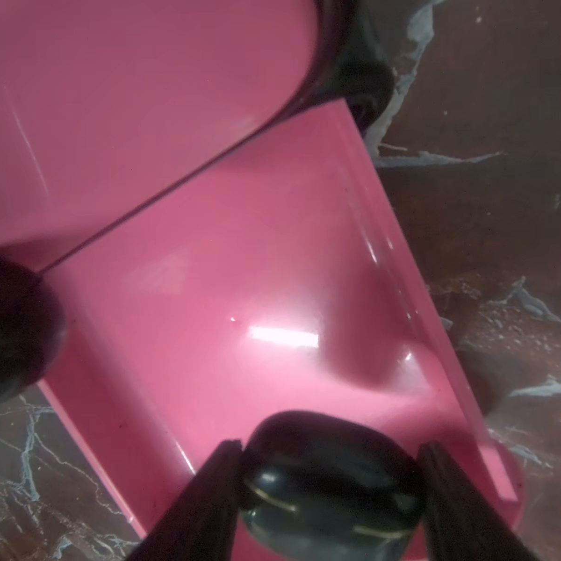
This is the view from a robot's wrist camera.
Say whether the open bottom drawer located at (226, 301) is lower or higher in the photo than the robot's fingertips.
The open bottom drawer located at (226, 301) is higher in the photo.
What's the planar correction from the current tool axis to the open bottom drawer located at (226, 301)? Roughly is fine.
Just 5 centimeters left and 1 centimeter up.
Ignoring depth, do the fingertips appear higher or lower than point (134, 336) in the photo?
In the photo, the fingertips appear lower than point (134, 336).
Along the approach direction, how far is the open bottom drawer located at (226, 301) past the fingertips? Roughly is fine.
About 6 centimeters.
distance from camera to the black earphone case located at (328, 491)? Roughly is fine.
It's roughly 8 centimeters from the lens.
